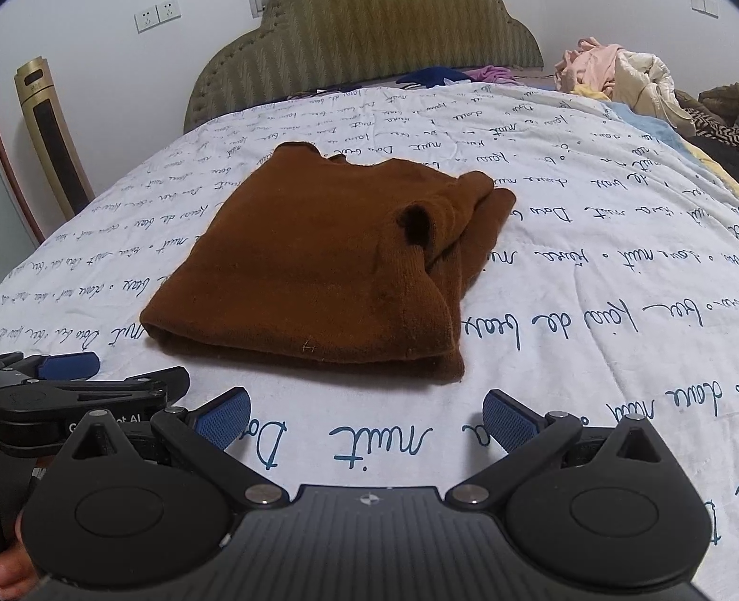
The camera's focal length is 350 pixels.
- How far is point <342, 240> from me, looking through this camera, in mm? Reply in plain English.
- Point <342, 240> sits 208 millimeters from the camera.
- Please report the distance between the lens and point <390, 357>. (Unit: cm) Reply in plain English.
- The distance from the camera to point <390, 357> is 15.6 centimeters.
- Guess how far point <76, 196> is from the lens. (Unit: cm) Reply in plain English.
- The distance from the camera to point <76, 196> is 79.3 centimeters.
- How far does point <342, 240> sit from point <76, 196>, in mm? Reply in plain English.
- The actual distance between point <76, 196> and point <342, 240> is close to 1128 millimeters.
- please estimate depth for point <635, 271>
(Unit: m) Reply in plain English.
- From the viewpoint of this photo, point <635, 271> is 0.203 meters away.
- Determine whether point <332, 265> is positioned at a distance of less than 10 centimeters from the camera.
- no
